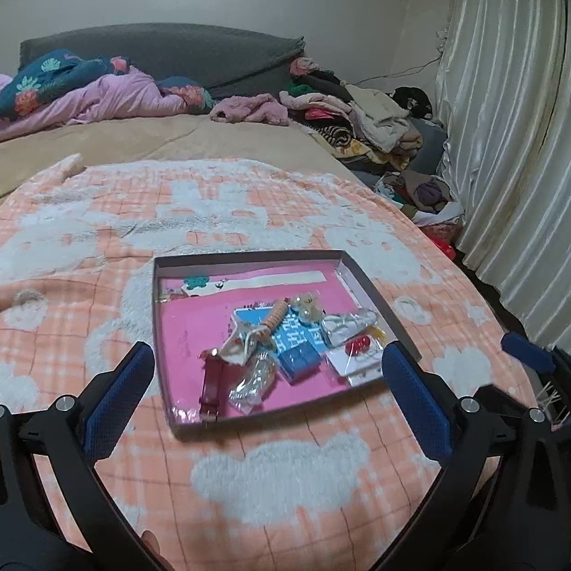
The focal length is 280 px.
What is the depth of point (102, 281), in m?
0.337
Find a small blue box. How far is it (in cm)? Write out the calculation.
Location: (301, 360)
Endpoints: (293, 347), (307, 375)
Size in the image = √((307 − 293)² + (375 − 347)²) = 31 px
True size ≈ 3.4 cm
Depth = focal length × true size ÷ size in the image = 280 × 3.4 ÷ 31 = 30.7 cm
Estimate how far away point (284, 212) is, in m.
0.603
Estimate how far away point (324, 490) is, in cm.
20.7
